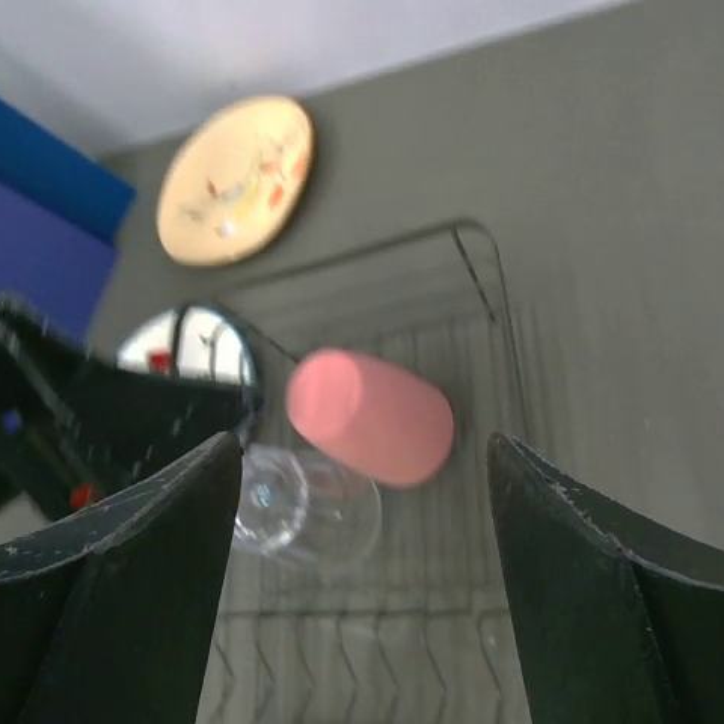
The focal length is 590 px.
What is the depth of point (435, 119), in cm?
54.2
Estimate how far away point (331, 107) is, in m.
0.61
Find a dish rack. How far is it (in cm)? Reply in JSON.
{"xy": [403, 640], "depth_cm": 40.4}
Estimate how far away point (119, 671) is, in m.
0.08
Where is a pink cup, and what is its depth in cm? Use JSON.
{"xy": [373, 415], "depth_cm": 34.5}
